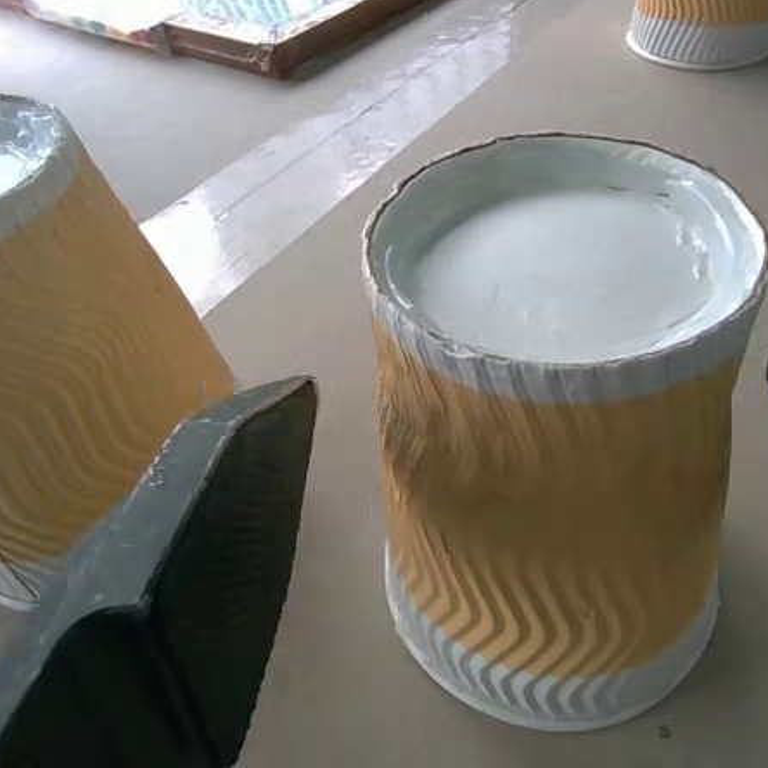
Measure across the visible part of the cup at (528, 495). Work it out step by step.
Actual size: about 10.3 cm
Edges: (494, 715), (585, 137)
Size in the image = sqrt((585 - 494)^2 + (715 - 137)^2) = 585 px
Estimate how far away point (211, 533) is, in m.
0.068
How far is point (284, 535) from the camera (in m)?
0.094
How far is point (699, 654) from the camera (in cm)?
13.0
